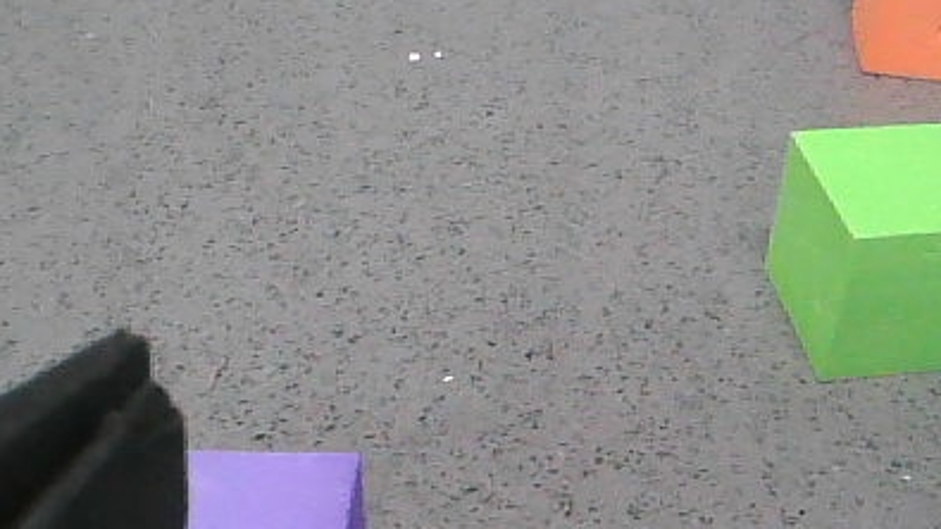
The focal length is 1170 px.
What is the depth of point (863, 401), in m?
0.39
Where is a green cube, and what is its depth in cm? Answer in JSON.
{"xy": [896, 234], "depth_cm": 36.0}
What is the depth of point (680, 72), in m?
0.55
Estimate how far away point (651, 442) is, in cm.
36.6
